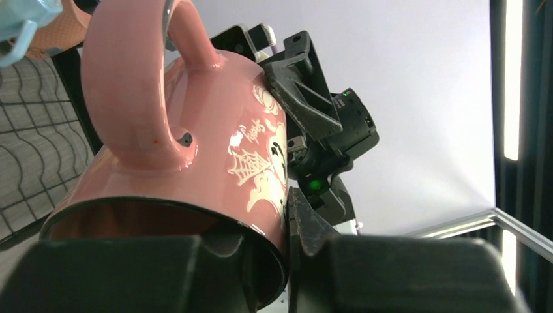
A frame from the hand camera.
What distance separates the surface at (209, 172) from the surface at (120, 23)?
A: 48 millimeters
B: 125 millimeters
C: 78 millimeters
A
Tell me the distance from the camera to the surface at (552, 107).
A: 3165 millimeters
B: 1021 millimeters
C: 5573 millimeters
D: 1797 millimeters
D
Say the depth of the surface at (227, 184).
A: 163 millimeters
B: 93 millimeters
C: 53 millimeters
B
What's the extra depth of the surface at (29, 169) beyond the surface at (120, 23)?
A: 943 millimeters
B: 313 millimeters
C: 543 millimeters
D: 1637 millimeters
B
What's the length of the vector from the surface at (454, 158) to the surface at (29, 169)?
A: 894 millimeters
B: 622 millimeters
A
Give me the direct distance from the surface at (98, 44) to the surface at (552, 107).
A: 2526 millimeters
B: 5392 millimeters
C: 554 millimeters
D: 1183 millimeters
A
How far away from the viewer does the surface at (209, 172) sit?
A: 144 millimeters
B: 93 millimeters
C: 60 millimeters
D: 223 millimeters
B
The surface at (98, 44) or the surface at (454, 158): which one is nearer the camera?
A: the surface at (454, 158)
B: the surface at (98, 44)
B
